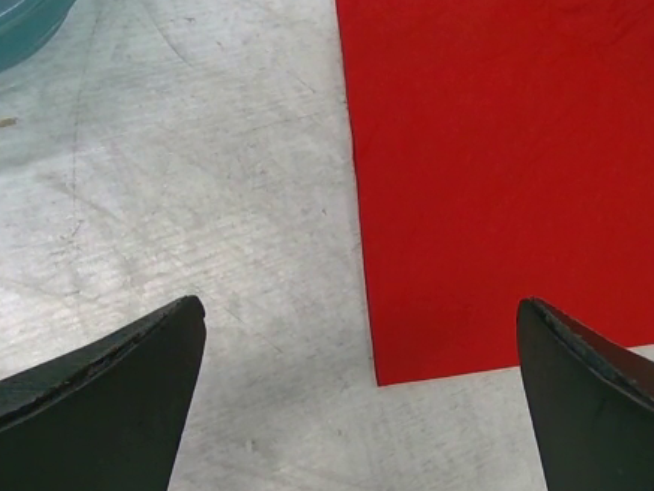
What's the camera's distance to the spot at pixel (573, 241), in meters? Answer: 0.291 m.
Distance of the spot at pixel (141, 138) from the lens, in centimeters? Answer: 26.5 cm.
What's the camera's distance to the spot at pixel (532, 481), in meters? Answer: 0.271 m.
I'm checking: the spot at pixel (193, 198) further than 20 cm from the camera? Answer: Yes.
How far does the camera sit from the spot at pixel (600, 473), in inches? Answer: 3.6 in.
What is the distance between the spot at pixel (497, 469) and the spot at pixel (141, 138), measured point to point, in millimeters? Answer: 221 mm.
